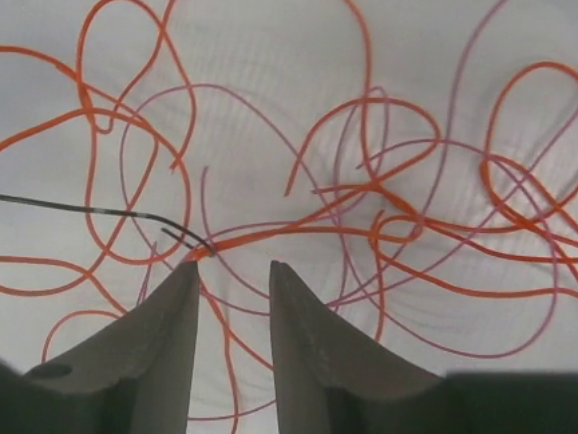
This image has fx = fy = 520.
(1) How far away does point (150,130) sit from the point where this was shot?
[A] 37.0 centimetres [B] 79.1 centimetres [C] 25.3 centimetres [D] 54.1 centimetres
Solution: [C] 25.3 centimetres
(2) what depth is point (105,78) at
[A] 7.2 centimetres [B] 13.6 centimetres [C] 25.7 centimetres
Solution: [C] 25.7 centimetres
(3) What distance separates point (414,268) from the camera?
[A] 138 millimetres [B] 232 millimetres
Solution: [B] 232 millimetres
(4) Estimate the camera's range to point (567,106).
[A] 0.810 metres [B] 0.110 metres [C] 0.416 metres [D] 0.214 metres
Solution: [D] 0.214 metres
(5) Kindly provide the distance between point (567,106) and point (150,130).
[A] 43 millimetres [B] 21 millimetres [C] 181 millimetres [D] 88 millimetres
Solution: [C] 181 millimetres
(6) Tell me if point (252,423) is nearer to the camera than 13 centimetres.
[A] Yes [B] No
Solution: [B] No
